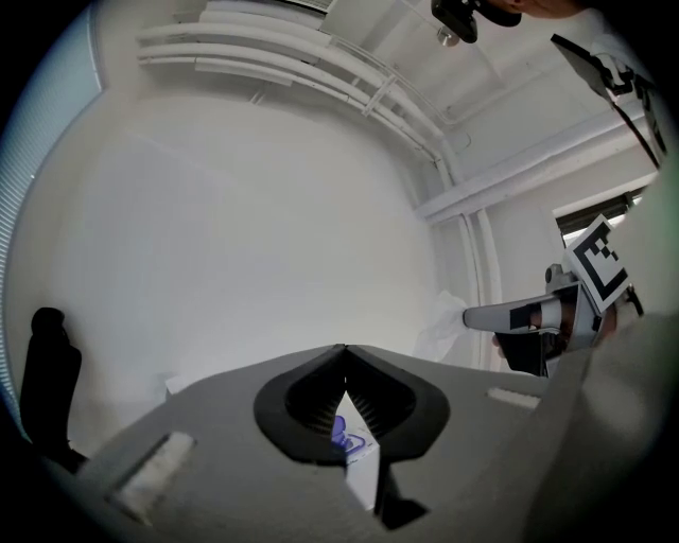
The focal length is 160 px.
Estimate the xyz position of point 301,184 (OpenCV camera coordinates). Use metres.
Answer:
(-0.220, -0.486, 0.849)

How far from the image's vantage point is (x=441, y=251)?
1.506 m

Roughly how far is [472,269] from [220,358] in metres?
1.766

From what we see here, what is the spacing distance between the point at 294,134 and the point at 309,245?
32.90 inches

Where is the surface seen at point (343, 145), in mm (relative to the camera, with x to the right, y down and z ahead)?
(25, -983, 1101)

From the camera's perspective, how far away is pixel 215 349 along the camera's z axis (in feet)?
1.667

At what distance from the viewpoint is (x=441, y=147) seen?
1.260m

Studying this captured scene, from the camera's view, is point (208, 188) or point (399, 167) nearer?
point (208, 188)

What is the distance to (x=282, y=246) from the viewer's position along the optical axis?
733 millimetres

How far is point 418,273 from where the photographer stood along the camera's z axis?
121.6 centimetres

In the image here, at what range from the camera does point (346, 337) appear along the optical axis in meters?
0.800

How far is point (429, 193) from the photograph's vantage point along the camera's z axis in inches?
64.11

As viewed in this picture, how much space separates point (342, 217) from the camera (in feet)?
3.085

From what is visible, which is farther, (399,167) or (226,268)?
(399,167)

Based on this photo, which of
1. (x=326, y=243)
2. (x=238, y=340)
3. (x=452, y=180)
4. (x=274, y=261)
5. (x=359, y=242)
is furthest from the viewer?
(x=452, y=180)

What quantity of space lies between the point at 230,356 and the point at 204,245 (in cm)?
47.9

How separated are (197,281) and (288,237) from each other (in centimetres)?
44.7

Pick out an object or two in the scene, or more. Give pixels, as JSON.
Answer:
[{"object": "pack", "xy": [359, 462]}]
